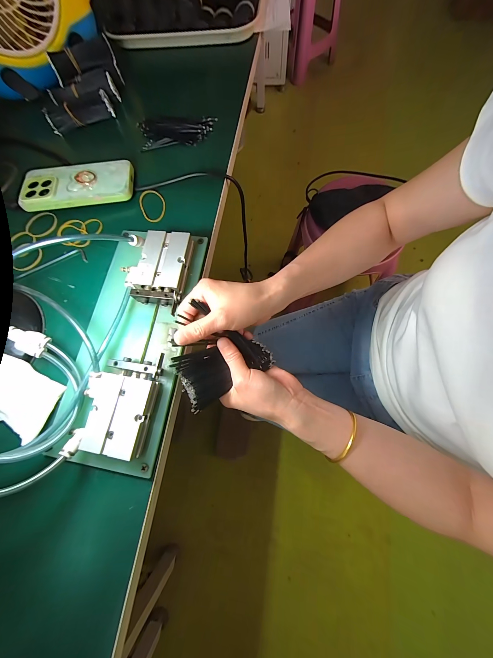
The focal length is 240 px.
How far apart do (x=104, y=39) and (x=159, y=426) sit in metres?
0.604

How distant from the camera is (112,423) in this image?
0.231 meters

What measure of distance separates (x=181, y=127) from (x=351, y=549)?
125.5cm

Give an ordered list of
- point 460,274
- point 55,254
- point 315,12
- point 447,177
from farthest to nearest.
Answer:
1. point 315,12
2. point 55,254
3. point 447,177
4. point 460,274

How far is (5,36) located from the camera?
371 millimetres

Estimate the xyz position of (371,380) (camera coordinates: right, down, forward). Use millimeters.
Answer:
(200, 83, 378)

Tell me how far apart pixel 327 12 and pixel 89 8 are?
68.42 inches

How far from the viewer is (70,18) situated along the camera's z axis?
39.6 cm

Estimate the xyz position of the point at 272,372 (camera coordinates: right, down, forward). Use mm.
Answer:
(30, 49, 271)

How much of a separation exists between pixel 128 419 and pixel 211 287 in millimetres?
153

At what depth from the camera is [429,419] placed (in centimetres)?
28.3

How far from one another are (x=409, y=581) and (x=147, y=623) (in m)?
0.875

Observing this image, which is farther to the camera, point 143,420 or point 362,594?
point 362,594

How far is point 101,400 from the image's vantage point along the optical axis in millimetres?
239

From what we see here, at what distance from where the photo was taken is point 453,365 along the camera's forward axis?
204 mm

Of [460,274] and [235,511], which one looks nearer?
[460,274]

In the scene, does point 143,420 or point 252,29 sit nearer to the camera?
point 143,420

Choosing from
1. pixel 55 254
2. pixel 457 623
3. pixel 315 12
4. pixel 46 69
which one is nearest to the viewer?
pixel 55 254

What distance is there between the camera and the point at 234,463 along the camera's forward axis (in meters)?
0.880

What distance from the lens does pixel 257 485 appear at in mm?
871

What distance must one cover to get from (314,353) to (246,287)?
1.063 feet

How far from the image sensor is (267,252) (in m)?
1.153

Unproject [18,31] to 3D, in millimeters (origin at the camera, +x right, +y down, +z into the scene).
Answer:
(-361, -471, 374)
